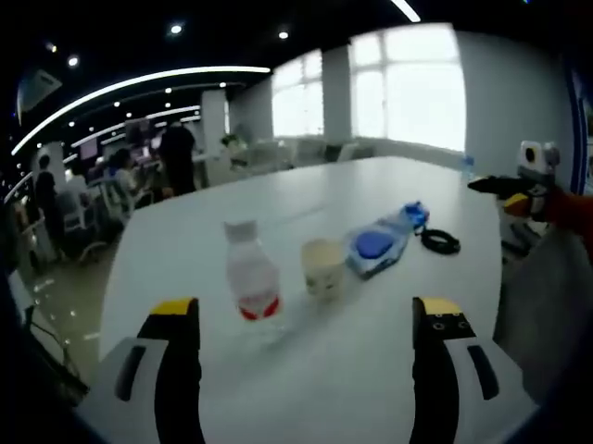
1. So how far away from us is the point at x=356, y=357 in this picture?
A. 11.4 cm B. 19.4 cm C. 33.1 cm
B.
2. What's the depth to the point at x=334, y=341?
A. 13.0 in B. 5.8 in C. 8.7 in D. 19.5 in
C.
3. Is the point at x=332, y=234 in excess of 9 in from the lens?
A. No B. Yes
B.
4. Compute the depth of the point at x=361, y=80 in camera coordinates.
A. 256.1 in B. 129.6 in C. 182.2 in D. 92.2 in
D.
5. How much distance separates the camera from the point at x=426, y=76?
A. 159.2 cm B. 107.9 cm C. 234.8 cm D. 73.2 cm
A.
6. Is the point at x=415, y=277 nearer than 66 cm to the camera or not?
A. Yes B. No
A.
